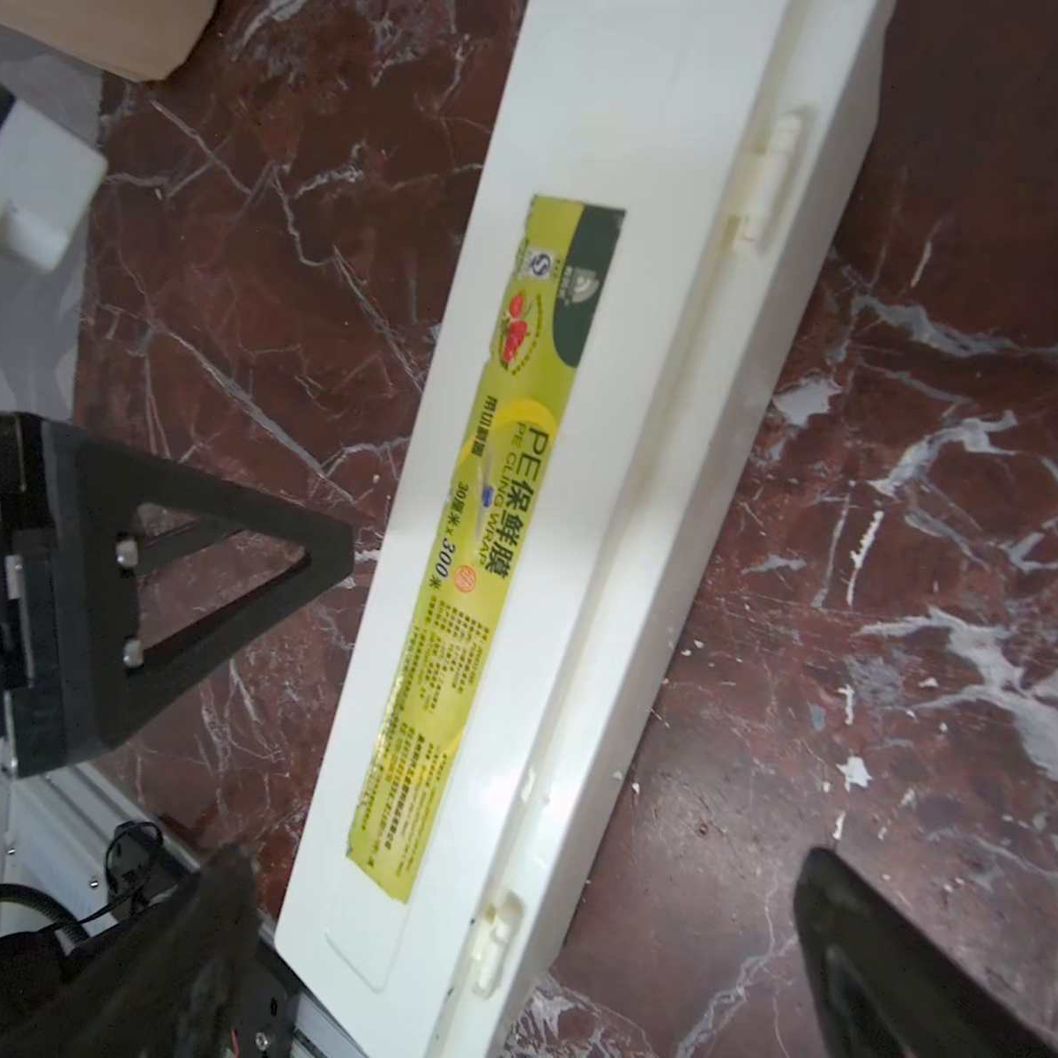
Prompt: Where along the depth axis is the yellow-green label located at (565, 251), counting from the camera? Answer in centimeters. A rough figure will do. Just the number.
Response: 16

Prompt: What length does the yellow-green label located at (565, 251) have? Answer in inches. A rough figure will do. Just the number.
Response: 8

